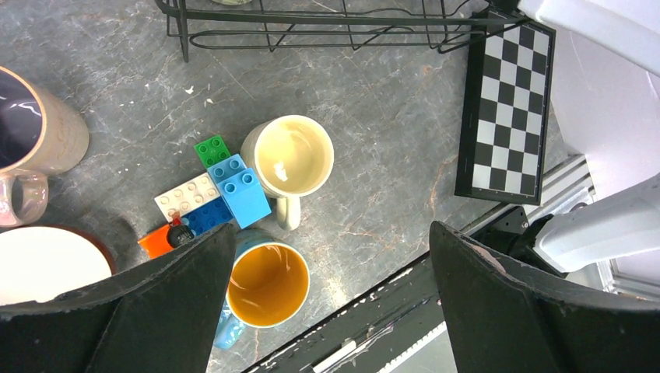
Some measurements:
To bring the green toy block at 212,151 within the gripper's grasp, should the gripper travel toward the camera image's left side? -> yes
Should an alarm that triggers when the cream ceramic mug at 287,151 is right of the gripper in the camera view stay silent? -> yes
